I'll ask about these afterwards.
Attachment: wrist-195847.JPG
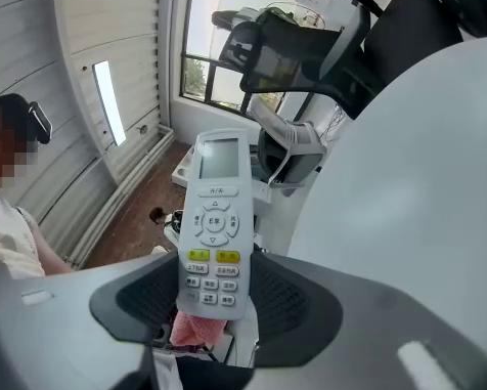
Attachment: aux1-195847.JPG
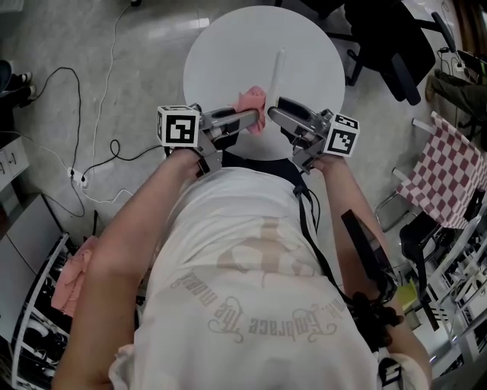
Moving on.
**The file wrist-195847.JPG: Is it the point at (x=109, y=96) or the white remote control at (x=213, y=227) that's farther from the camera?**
the point at (x=109, y=96)

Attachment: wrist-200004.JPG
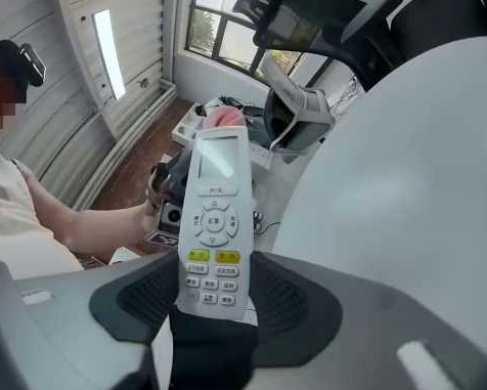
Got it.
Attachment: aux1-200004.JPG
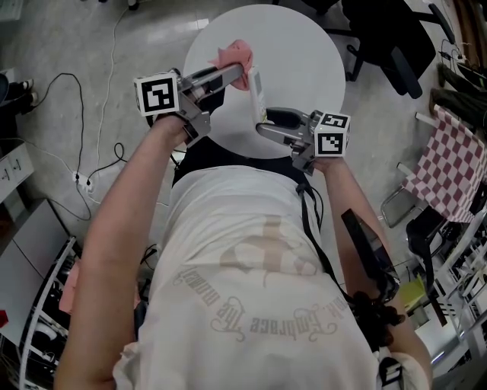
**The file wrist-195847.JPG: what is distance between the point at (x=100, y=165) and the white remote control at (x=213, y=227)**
about 325 cm

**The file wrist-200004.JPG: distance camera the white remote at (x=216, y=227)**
about 10 cm

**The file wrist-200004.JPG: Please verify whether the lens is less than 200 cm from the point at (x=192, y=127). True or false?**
false

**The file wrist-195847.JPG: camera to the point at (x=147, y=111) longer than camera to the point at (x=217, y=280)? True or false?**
true

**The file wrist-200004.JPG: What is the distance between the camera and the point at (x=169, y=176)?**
about 19 cm

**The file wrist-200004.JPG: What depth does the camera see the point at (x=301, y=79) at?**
about 254 cm

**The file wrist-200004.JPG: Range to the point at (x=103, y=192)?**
about 236 cm

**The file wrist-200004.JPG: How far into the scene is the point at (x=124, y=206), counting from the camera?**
about 249 cm

